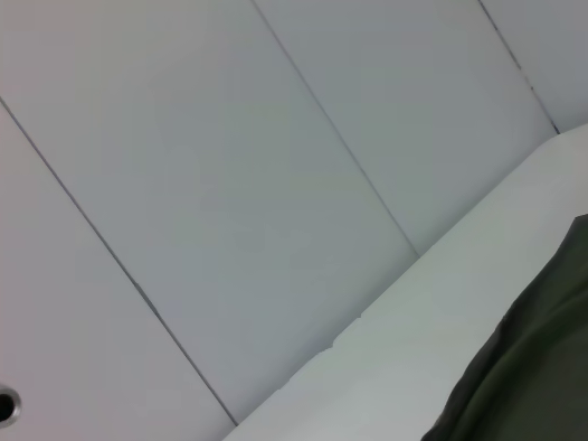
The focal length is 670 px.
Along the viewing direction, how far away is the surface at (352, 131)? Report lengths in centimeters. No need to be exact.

105 cm

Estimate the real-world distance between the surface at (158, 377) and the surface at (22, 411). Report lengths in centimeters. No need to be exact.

16 cm

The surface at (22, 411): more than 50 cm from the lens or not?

yes

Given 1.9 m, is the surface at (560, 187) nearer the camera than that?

yes

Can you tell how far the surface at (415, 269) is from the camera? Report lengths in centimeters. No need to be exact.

101 cm

